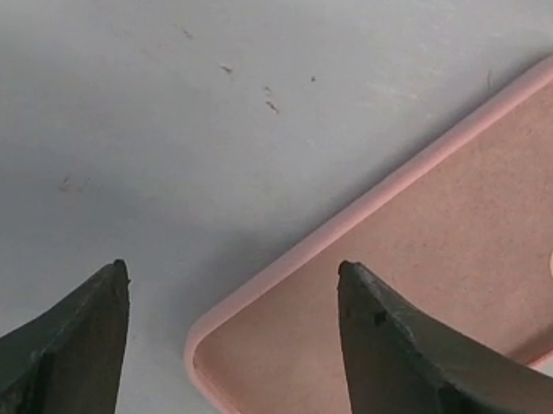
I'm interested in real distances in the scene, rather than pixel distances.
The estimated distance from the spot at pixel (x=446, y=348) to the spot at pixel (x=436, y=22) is 10.8 cm.
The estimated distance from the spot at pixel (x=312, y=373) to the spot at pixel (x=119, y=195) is 8.3 cm.
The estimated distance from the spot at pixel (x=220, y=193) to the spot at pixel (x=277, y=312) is 4.1 cm.
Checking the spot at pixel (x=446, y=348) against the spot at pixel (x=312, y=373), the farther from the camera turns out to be the spot at pixel (x=312, y=373).
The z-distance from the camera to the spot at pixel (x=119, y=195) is 18.4 cm.
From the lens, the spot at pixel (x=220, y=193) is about 18.5 cm away.
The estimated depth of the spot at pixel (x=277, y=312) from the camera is 19.2 cm.
